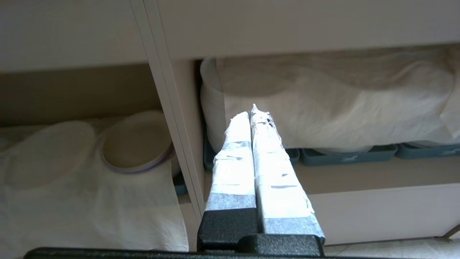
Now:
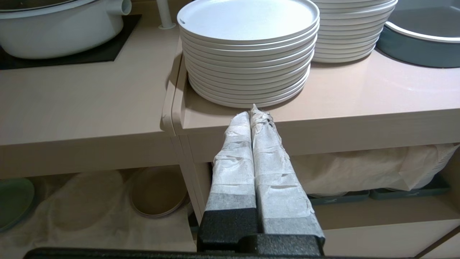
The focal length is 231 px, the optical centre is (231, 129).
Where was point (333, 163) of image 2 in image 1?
[357, 98]
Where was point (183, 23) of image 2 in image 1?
out of view
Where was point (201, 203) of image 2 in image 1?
[184, 140]
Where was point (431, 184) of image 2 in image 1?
out of view
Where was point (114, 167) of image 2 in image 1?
[48, 57]
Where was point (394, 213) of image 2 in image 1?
[429, 174]
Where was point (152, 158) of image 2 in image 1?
[104, 41]
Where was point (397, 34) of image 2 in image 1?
out of view
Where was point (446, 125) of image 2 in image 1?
out of view
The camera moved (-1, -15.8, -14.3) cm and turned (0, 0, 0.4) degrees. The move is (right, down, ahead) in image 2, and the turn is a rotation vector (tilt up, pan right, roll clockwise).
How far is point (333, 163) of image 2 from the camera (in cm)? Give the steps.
Same point in image 1: (357, 98)
Lens distortion: small
With the camera's turn undone = (357, 98) rotated by (0, 0, -0.4) degrees = (357, 97)
Disparity in y = 97 - 163 = -66 px
Pixels from centre = 97 - 129 = -32 px
Depth = (focal length · move down - pixels from centre · move ahead) / disparity = (231 · (-15.8) - (-32) · (-14.3)) / (-66) = (-3649.8 - 457.6) / (-66) = -4107.4 / (-66) = 62.2 cm
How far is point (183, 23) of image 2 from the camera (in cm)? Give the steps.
Same point in image 1: out of view, so can't triangulate
Estimated depth ≈ 37.5 cm
